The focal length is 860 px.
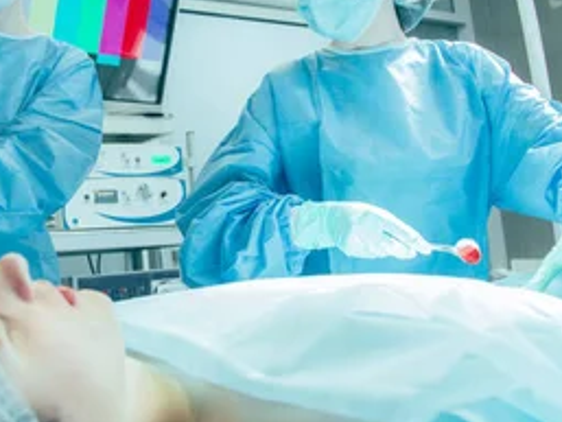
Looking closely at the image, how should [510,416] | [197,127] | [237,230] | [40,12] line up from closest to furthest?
1. [510,416]
2. [237,230]
3. [40,12]
4. [197,127]

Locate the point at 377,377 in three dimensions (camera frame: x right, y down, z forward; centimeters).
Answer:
(9, 15, 82)

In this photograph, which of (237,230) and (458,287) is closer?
(458,287)

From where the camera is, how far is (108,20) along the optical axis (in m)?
2.97

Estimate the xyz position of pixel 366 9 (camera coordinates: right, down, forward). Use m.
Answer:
(0.17, -0.41, 1.76)

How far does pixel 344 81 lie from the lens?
174cm

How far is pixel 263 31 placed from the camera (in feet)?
12.3

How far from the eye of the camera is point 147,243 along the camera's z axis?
9.11 feet

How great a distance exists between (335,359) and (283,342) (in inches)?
3.0

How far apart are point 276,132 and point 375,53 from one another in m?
0.26

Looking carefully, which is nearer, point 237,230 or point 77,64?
point 237,230

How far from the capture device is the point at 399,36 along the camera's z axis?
6.12ft

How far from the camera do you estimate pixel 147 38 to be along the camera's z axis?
3.10 meters

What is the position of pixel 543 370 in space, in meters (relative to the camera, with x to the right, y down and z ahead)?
(0.24, 0.15, 0.84)

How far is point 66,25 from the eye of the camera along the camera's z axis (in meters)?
2.87

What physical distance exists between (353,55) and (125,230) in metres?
1.21

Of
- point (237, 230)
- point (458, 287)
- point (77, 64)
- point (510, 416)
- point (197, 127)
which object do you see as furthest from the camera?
point (197, 127)

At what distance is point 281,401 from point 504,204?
3.23 feet

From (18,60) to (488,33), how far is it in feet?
9.89

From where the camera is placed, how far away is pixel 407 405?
0.76 metres

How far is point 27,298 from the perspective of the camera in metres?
0.84

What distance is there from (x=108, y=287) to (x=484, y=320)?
1329 millimetres

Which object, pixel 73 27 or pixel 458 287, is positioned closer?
pixel 458 287
